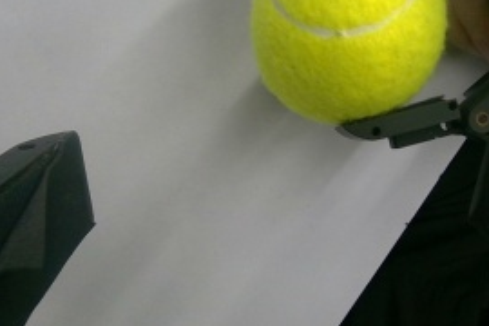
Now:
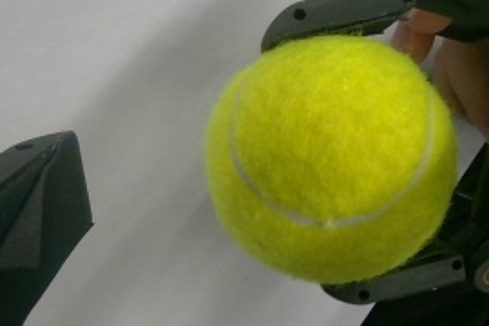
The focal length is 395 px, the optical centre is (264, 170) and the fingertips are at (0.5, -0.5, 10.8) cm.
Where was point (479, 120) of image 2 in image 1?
[482, 43]
